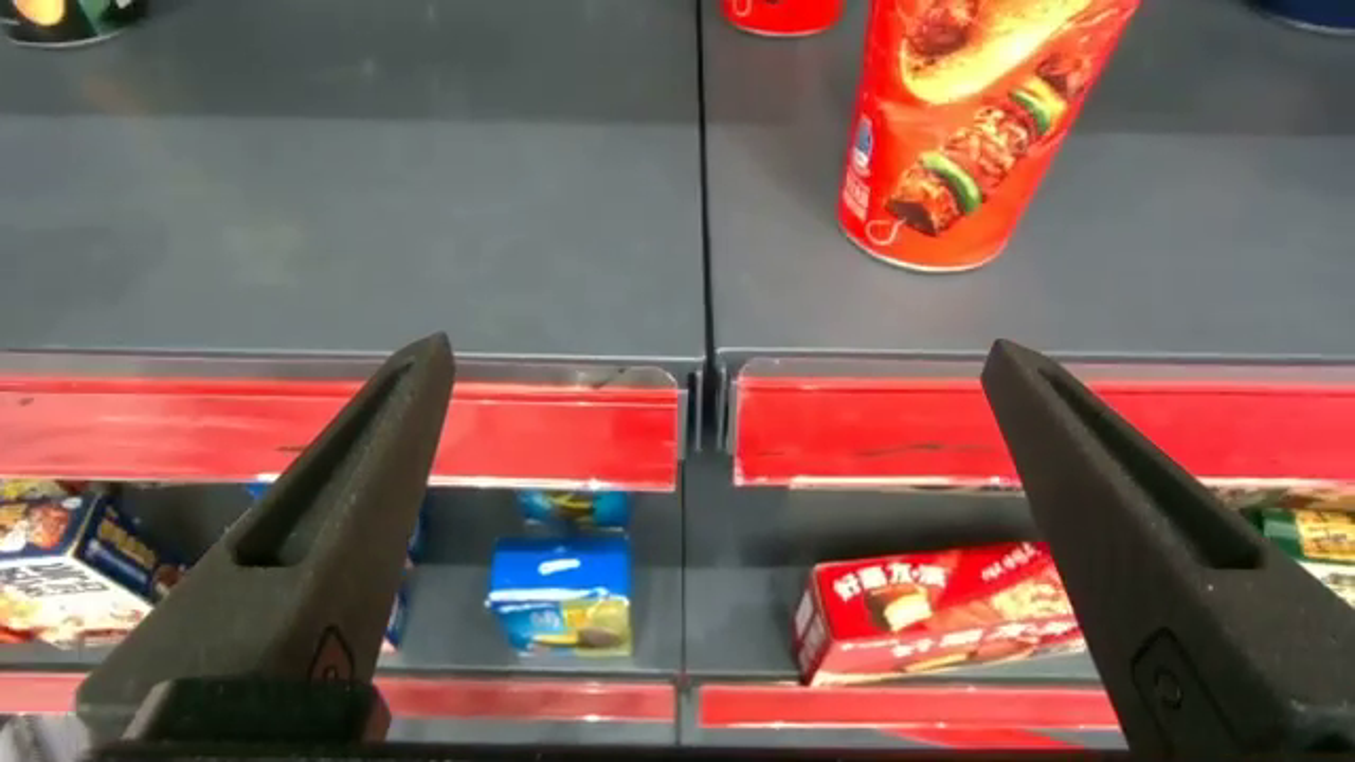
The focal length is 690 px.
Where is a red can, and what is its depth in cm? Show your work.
Location: (964, 128)
Opposite edges: (856, 106), (1062, 141)
Apparent span = sqrt((1062 - 856)**2 + (141 - 106)**2) = 209 px
True span ~ 6.3 cm
Depth = focal length * true span / apparent span = 690 * 6.3 / 209 = 20.8 cm
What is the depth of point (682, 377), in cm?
22.6
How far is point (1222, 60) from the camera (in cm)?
32.7
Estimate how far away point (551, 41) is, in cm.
35.1
